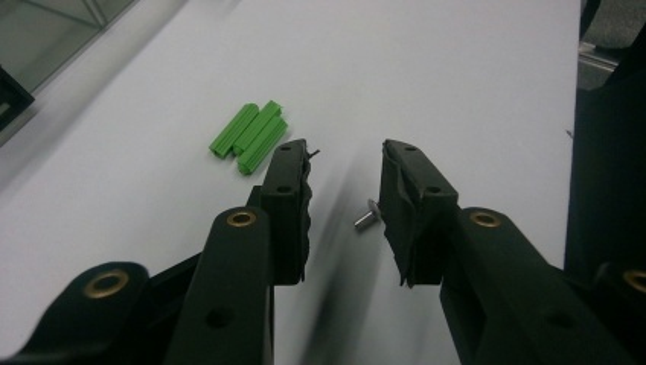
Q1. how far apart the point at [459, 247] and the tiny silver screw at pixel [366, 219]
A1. 0.050 meters

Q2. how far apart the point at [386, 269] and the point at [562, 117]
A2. 0.105 meters

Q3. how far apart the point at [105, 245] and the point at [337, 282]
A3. 0.076 meters

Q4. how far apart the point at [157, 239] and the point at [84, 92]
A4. 0.075 meters

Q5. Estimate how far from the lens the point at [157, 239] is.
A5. 0.108 meters

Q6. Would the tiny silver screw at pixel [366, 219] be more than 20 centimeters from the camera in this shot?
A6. no

